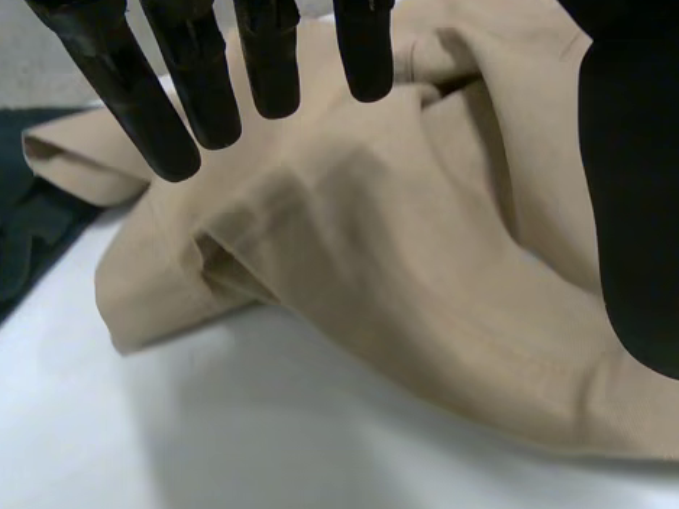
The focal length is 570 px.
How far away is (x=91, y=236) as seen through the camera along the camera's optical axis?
31.0 centimetres

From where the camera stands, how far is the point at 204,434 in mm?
186

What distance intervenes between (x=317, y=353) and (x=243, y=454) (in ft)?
0.148

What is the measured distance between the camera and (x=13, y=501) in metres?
0.180

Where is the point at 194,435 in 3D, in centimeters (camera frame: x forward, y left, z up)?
(18.7, 4.7, -6.0)

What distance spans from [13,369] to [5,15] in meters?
0.487

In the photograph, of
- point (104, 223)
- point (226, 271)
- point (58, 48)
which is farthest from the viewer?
point (58, 48)

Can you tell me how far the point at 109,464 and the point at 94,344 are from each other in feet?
0.215

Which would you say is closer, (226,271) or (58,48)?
(226,271)

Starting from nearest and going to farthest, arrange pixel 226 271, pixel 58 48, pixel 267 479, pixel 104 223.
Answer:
pixel 267 479 < pixel 226 271 < pixel 104 223 < pixel 58 48

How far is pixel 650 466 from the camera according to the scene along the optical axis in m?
0.151

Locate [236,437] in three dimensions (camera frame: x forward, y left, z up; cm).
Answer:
(18.3, 3.3, -5.9)

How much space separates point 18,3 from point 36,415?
1.712 feet

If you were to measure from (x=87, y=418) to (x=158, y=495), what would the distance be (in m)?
0.049

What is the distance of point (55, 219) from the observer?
0.322 m

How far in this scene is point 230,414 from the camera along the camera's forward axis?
0.627ft

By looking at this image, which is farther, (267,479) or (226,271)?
(226,271)

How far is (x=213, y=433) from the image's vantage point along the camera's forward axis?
186mm

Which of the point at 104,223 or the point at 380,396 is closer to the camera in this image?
the point at 380,396

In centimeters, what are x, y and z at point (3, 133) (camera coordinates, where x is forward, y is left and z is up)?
(37.6, 21.2, 7.6)

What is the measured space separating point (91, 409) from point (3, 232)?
14.5cm

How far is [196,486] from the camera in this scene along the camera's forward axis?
17.0cm

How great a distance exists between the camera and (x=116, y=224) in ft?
1.034
